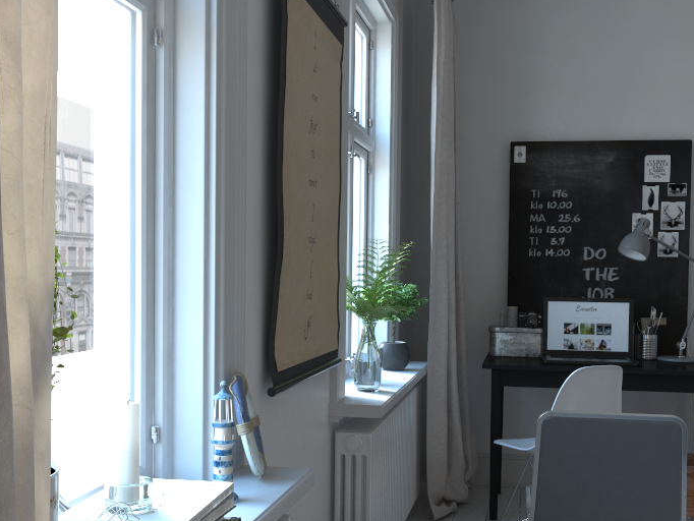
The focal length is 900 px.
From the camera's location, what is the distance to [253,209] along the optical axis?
2.19 m

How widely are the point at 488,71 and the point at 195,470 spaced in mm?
3664

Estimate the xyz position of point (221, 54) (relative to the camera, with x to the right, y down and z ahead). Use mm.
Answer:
(-262, -429, 1914)

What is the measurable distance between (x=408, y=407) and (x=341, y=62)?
1.61m

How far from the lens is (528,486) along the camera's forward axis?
308cm

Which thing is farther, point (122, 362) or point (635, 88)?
point (635, 88)

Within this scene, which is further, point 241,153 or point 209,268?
point 241,153

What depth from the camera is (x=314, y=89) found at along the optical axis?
8.55ft

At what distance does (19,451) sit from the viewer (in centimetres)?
71

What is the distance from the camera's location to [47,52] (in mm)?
837

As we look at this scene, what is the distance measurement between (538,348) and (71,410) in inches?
132

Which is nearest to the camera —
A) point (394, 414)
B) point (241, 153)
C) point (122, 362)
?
point (122, 362)

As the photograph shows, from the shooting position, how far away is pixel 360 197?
166 inches

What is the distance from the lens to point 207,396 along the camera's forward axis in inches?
74.2

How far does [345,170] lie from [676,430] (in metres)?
1.38

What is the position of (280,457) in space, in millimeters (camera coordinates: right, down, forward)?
(-181, 536, 2437)

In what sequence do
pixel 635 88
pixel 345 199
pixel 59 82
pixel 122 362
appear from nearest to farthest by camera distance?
pixel 59 82 < pixel 122 362 < pixel 345 199 < pixel 635 88

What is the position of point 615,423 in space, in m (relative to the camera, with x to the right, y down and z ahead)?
(0.78, 0.47, 2.57)

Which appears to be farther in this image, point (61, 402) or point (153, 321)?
point (153, 321)

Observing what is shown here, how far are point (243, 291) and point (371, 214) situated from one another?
2.24 meters

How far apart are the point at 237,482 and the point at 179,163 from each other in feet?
2.22

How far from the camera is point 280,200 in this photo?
2.27 meters

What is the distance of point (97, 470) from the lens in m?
1.67
